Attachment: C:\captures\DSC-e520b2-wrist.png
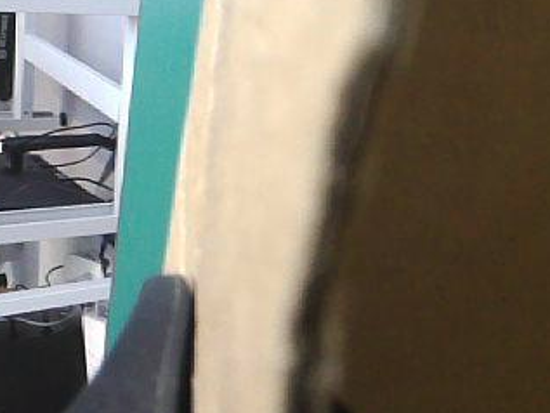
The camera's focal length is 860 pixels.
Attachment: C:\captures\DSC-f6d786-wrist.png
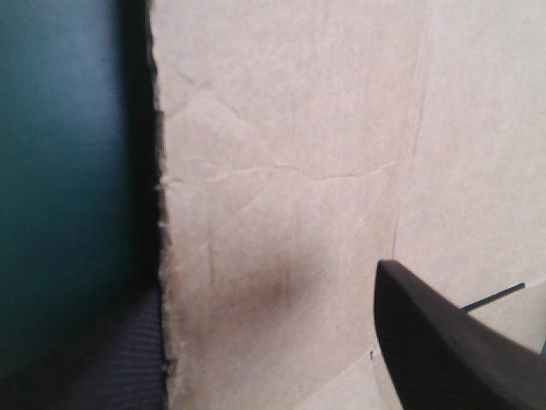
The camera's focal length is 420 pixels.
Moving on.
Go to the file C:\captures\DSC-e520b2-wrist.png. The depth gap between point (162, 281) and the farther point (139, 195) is fifty-four centimetres.
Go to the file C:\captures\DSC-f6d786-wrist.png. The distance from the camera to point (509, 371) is seven centimetres.
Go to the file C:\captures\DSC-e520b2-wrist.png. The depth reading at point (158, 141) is sixty-one centimetres.
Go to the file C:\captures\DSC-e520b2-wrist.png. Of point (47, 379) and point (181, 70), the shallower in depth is point (181, 70).
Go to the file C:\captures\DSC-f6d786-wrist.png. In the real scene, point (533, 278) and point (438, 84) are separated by sixteen centimetres, point to point.
